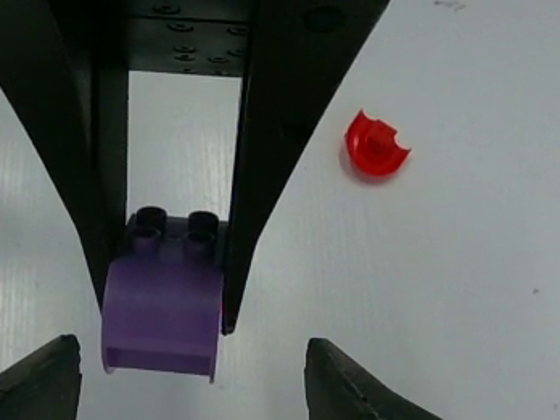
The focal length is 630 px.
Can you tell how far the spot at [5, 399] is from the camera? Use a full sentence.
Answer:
Seen from the camera, the spot at [5, 399] lies at a depth of 9.6 cm.
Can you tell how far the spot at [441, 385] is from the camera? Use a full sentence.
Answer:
Seen from the camera, the spot at [441, 385] lies at a depth of 43.5 cm.
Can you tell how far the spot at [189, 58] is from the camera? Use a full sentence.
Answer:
Seen from the camera, the spot at [189, 58] lies at a depth of 18.2 cm.
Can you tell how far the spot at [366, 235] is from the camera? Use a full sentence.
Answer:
Seen from the camera, the spot at [366, 235] lies at a depth of 46.5 cm.
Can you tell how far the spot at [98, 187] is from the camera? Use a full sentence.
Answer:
Seen from the camera, the spot at [98, 187] lies at a depth of 15.6 cm.
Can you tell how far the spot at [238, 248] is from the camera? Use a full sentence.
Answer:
Seen from the camera, the spot at [238, 248] lies at a depth of 16.8 cm.
